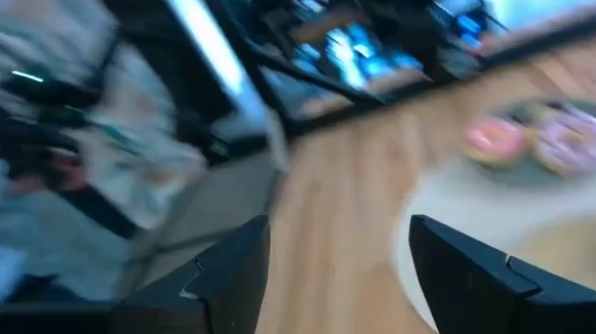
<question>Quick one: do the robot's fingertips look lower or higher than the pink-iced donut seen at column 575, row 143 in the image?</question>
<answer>The robot's fingertips are lower in the image.</answer>
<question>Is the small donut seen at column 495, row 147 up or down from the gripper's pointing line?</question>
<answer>In the gripper's own frame, the vertical direction toward the small donut seen at column 495, row 147 is down.</answer>
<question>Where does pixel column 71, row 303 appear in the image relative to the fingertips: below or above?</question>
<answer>Pixel column 71, row 303 appears below the fingertips in the image.</answer>
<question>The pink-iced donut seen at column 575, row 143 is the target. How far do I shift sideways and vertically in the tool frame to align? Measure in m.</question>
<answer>The gripper should go 0.31m to the right and 0.05m down.</answer>
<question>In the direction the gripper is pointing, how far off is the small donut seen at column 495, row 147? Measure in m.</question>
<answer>About 0.35m, forward only.</answer>
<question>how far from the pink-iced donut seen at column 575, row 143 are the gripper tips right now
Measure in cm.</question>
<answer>The gap is 44cm.</answer>
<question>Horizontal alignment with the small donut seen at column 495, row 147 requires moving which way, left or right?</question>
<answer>That's right.</answer>
